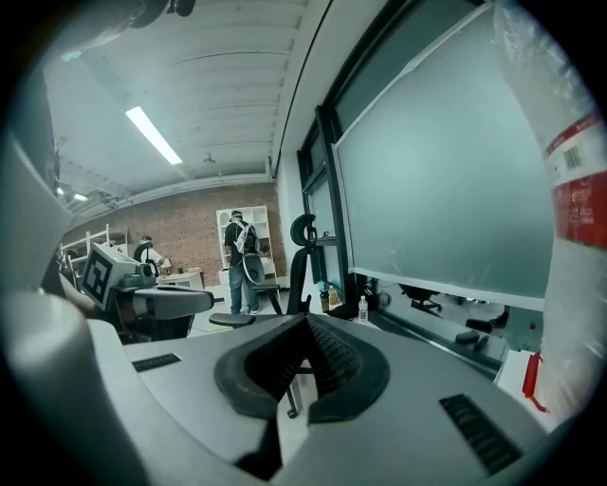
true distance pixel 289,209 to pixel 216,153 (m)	1.80
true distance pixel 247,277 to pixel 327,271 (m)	1.27
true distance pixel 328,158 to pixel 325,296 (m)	1.36
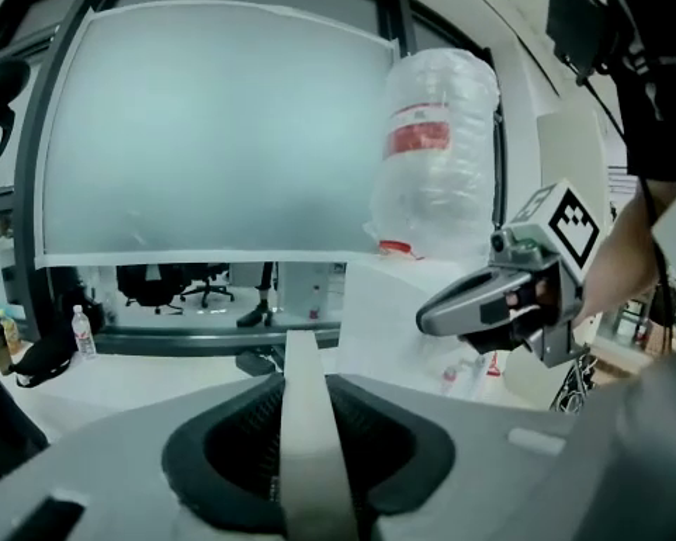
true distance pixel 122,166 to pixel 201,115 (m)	0.37
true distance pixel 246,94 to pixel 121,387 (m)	1.19
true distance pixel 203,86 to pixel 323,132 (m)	0.54
